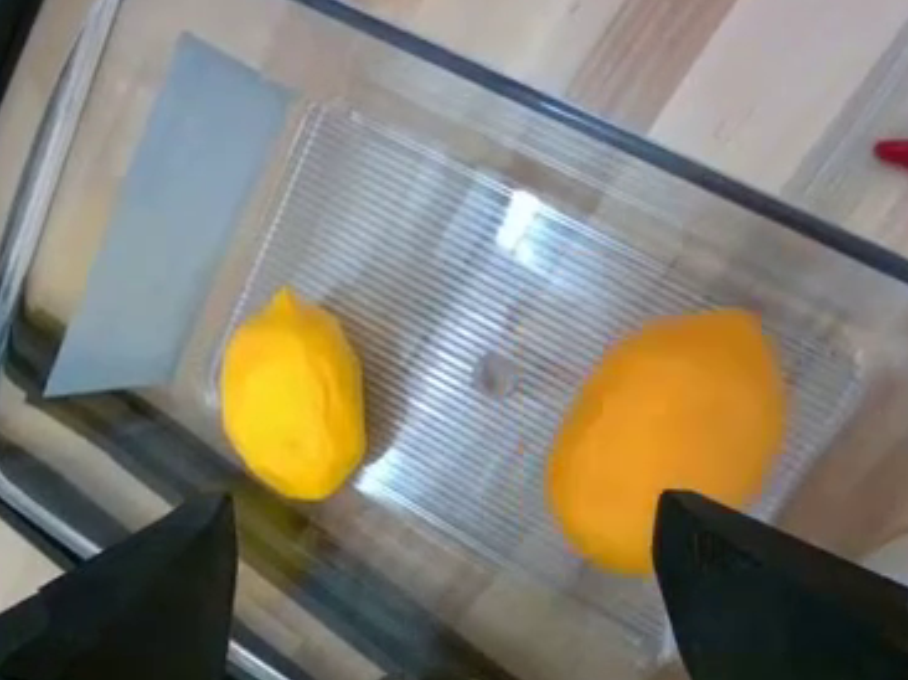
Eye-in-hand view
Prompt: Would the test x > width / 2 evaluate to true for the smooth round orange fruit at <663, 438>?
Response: yes

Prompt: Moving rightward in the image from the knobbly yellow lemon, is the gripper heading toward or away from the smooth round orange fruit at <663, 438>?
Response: toward

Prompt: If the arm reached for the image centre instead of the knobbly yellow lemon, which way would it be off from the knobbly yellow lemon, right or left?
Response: right

